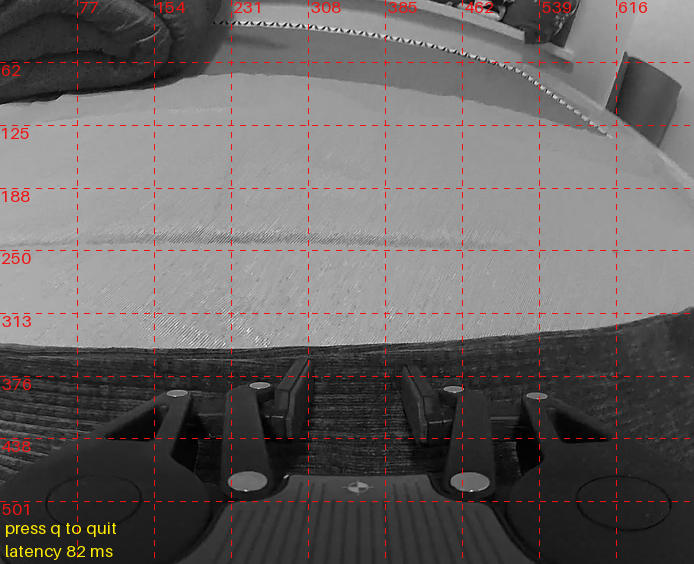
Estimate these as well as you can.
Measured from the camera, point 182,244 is 23.6 centimetres away.
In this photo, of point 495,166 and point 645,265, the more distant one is point 495,166.
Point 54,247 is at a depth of 21.8 centimetres.
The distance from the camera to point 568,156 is 47.1 centimetres.
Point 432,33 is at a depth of 89.5 centimetres.
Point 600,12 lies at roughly 74.8 centimetres from the camera.
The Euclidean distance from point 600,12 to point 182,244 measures 132.2 centimetres.
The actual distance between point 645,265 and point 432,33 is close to 91.9 centimetres.
